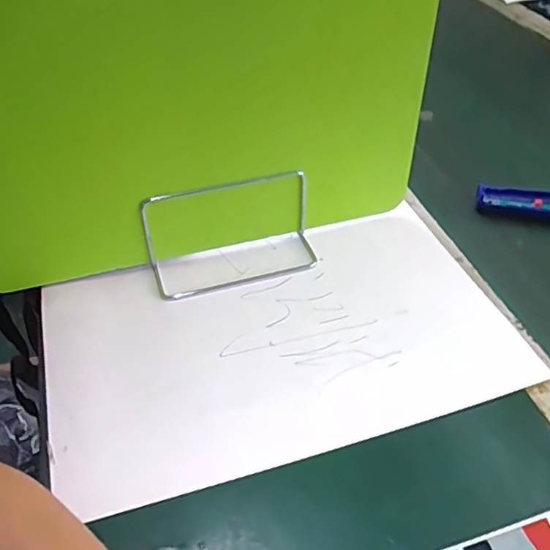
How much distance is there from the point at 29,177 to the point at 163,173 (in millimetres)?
99

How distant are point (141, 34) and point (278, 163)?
11.02 inches

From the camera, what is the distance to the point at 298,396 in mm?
438

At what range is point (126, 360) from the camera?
1.513 ft

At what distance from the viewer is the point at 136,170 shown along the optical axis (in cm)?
44.5

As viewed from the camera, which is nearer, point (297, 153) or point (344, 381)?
point (344, 381)

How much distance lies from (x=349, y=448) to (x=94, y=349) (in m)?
0.218

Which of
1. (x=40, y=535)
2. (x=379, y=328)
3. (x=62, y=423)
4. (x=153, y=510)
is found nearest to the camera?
(x=40, y=535)

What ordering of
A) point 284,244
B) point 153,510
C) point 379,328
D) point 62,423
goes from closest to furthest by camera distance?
1. point 153,510
2. point 62,423
3. point 379,328
4. point 284,244

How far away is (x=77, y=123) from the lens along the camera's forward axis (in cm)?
35.5

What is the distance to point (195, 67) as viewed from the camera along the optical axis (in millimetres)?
304

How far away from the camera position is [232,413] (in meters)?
0.430

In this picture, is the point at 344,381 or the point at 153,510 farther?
the point at 344,381

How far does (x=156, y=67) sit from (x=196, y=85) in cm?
5.1

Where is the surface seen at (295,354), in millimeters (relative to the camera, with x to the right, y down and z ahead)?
(17, 64, 468)

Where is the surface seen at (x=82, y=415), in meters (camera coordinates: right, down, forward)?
(-0.140, 0.102, 0.423)

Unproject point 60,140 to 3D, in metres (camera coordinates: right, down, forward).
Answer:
(-0.141, -0.089, 0.383)

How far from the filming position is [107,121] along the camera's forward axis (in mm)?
355

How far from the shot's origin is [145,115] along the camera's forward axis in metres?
0.353

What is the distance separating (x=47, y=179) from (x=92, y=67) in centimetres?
20.1

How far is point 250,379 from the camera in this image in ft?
1.492

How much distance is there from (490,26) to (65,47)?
37.79 inches

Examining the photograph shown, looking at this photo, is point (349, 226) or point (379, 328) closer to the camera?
point (379, 328)
